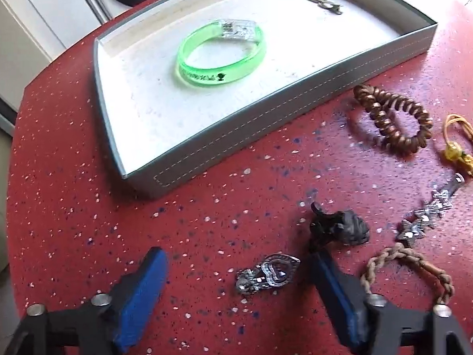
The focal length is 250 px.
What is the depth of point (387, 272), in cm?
10.9
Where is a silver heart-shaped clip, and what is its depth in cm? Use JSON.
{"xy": [268, 276], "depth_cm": 11.8}
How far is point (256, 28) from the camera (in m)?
0.17
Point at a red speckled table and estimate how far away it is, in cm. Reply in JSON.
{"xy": [196, 352], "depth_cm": 11.2}
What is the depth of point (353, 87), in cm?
15.3
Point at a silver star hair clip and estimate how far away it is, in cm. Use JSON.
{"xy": [429, 211], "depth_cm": 11.0}
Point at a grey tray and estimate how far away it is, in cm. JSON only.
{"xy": [275, 101], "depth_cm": 12.6}
